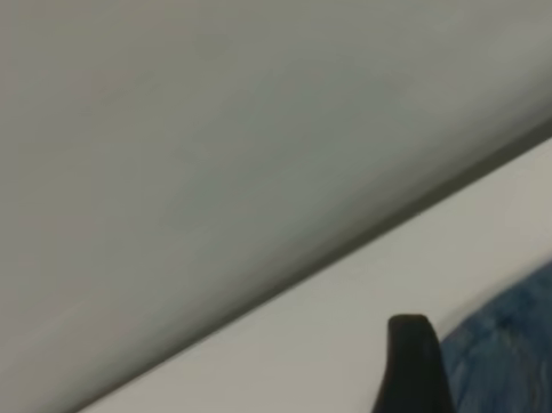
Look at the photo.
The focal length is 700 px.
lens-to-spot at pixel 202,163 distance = 46.4 centimetres
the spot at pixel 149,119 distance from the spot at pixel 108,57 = 5.9 centimetres
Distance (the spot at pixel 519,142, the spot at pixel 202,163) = 33.1 centimetres
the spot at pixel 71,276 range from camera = 51.5 centimetres
